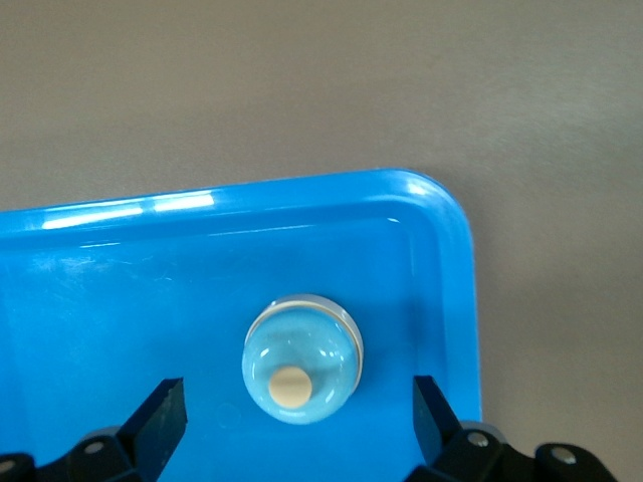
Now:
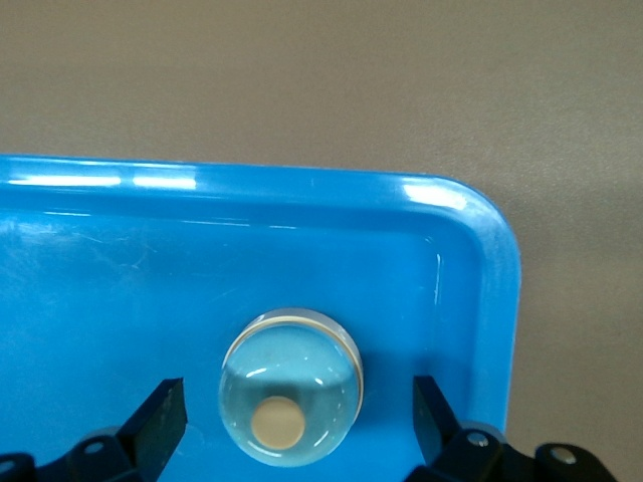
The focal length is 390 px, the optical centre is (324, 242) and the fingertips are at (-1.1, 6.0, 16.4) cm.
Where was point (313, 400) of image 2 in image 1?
[318, 366]
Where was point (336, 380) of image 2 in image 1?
[335, 348]
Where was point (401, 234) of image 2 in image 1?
[377, 219]
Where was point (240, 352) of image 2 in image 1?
[256, 335]
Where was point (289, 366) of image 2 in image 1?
[296, 341]
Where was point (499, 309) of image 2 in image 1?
[458, 270]
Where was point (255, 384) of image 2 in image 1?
[270, 359]
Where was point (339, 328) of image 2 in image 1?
[336, 306]
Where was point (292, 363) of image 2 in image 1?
[298, 340]
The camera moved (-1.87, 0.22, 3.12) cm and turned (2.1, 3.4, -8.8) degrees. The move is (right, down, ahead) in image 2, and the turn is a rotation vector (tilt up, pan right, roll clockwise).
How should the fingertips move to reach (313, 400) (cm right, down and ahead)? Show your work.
Match in image 1: (318, 366)
Lens distortion: small
Corrected for the turn = (318, 366) rotated by (-2.1, -3.4, 8.8) degrees = (274, 378)
Shift in x = 274 - 313 = -39 px
Pixels from centre = 274 - 324 = -50 px
Depth = (focal length * move right - pixels from centre * move ahead) / shift = (390 * (-1.87) - (-50) * 3.12) / (-39) = (-729.3 - (-156)) / (-39) = -573.3 / (-39) = 14.7 cm
Right of the camera = (x - centre x) * depth / focal length = (313 - 324) * 14.7 / 390 = -0.4 cm
Down from the camera = (y - centre y) * depth / focal length = (400 - 242) * 14.7 / 390 = 6.0 cm
Offset = (right, down, depth) - fingertips = (-0.4, 6.0, 14.7) - (-1.1, 6.0, 16.4) = (0.7, 0.0, -1.7) cm
Between the fingers? yes
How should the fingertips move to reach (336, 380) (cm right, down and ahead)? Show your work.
Match in image 1: (335, 348)
Lens distortion: small
Corrected for the turn = (335, 348) rotated by (-2.1, -3.4, 8.8) degrees = (294, 362)
Shift in x = 294 - 336 = -42 px
Pixels from centre = 294 - 324 = -30 px
Depth = (focal length * move right - pixels from centre * move ahead) / shift = (390 * (-1.87) - (-30) * 3.12) / (-42) = (-729.3 - (-93.6)) / (-42) = -635.7 / (-42) = 15.1 cm
Right of the camera = (x - centre x) * depth / focal length = (336 - 324) * 15.1 / 390 = 0.5 cm
Down from the camera = (y - centre y) * depth / focal length = (380 - 242) * 15.1 / 390 = 5.3 cm
Offset = (right, down, depth) - fingertips = (0.5, 5.3, 15.1) - (-1.1, 6.0, 16.4) = (1.6, -0.7, -1.3) cm
Between the fingers? yes
